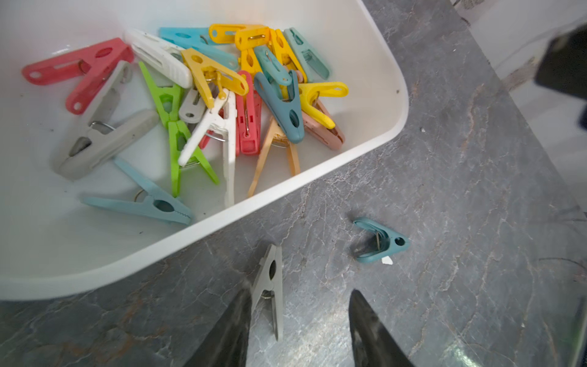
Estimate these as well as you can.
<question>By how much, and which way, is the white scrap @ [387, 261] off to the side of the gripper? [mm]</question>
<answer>right 81</answer>
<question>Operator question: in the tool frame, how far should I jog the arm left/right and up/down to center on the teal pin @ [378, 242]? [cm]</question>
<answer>right 7.0, down 3.6</answer>
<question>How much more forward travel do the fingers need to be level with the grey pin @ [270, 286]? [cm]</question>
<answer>3.5</answer>
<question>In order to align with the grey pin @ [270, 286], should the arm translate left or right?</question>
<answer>left</answer>
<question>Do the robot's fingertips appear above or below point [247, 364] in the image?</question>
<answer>above</answer>
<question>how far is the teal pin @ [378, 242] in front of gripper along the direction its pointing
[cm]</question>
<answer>7.4</answer>
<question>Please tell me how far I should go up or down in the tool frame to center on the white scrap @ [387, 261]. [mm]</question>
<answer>down 56</answer>
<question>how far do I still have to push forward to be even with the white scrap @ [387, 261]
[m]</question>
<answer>0.073</answer>
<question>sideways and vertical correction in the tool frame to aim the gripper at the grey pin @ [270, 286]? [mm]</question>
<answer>left 19, down 38</answer>
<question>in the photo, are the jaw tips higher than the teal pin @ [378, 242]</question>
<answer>no</answer>
